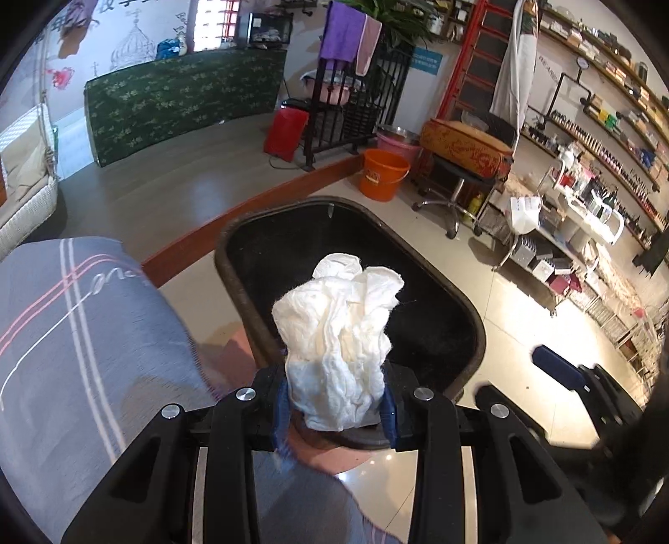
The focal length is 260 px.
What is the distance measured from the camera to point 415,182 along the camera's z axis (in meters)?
1.73

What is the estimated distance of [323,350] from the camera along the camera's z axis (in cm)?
8.8

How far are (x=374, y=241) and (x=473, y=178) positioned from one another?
112.0 centimetres

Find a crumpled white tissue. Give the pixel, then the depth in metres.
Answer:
(338, 335), 0.090 metres

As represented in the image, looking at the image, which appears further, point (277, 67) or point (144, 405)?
point (277, 67)

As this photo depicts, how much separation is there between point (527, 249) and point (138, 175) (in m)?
2.23

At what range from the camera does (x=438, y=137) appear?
1124 mm

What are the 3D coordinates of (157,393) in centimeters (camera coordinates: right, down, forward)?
(-10.0, 6.4, 10.9)

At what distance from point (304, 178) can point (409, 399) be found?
1.34 metres

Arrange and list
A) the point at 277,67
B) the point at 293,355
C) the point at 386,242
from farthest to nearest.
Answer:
1. the point at 277,67
2. the point at 386,242
3. the point at 293,355

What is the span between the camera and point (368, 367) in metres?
0.09

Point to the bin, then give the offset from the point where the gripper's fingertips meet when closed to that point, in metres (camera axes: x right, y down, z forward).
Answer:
(468,310), offset (0.138, -0.004, 0.111)

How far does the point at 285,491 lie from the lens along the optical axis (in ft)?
0.29

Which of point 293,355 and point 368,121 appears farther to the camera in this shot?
point 368,121

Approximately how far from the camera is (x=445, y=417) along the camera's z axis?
0.199 ft

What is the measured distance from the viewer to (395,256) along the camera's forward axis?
305mm

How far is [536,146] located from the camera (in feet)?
3.74

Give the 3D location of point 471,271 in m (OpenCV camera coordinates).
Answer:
(0.708, -0.050, 1.214)

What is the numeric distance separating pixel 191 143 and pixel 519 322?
2306mm

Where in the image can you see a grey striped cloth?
[84,335]
